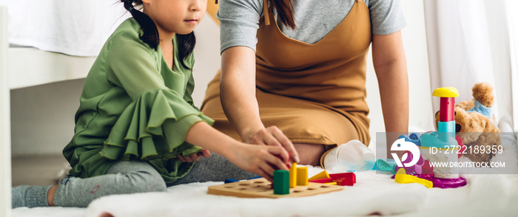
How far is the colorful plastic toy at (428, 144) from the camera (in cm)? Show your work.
Endpoints: (439, 87), (439, 188)
Real size: about 18.1 cm
Size in the image = 188 - 87 = 101 px
Focal length: about 470 px
Depth = focal length * real size / size in the image = 470 * 18.1 / 101 = 84.2 cm
